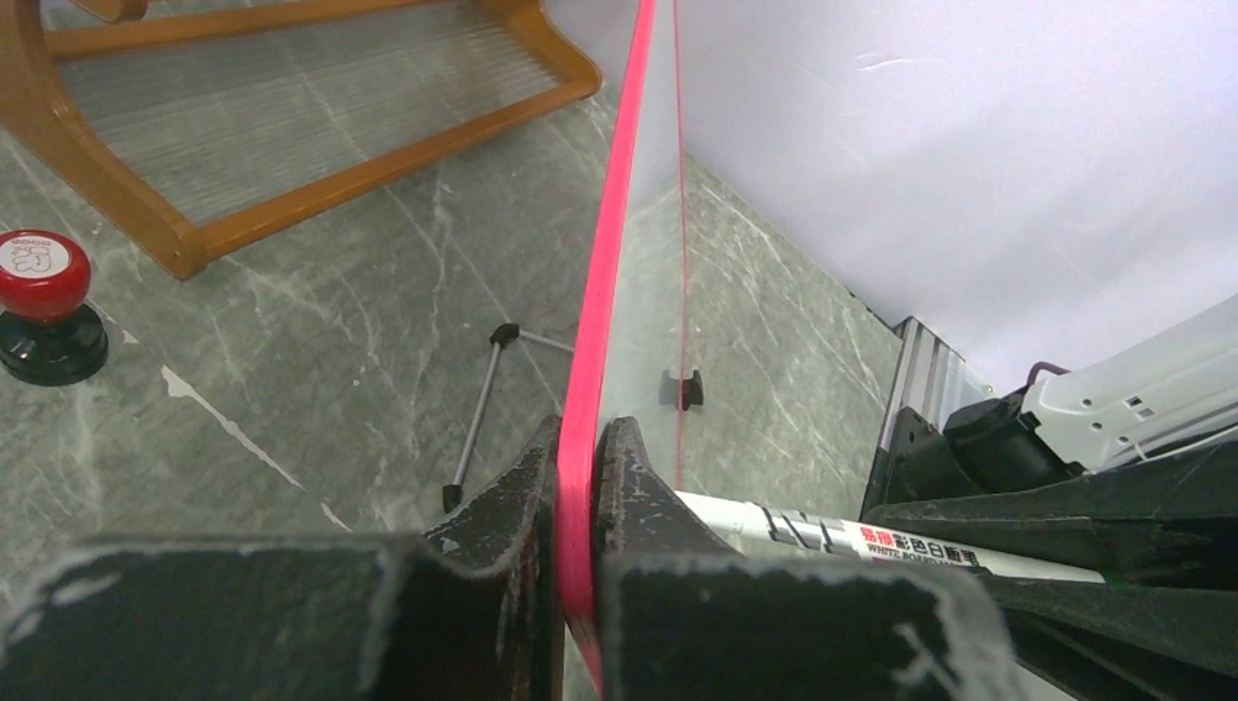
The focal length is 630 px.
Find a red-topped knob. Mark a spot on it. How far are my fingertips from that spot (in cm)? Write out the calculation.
Where the fingertips would meet: at (591, 429), depth ≈ 14.9 cm
Red-topped knob: at (44, 266), depth ≈ 26.5 cm
Forward = object depth - fingertip depth = 26.5 - 14.9 = 11.6 cm
Right of the fingertips ≈ -23.7 cm
Down from the fingertips ≈ -5.5 cm
Distance = sqrt(forward^2 + right^2 + down^2) = sqrt(11.6^2 + (-23.7)^2 + (-5.5)^2) = 27.0 cm
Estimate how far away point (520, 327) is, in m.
0.478
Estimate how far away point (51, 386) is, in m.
0.306
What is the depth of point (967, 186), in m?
0.707
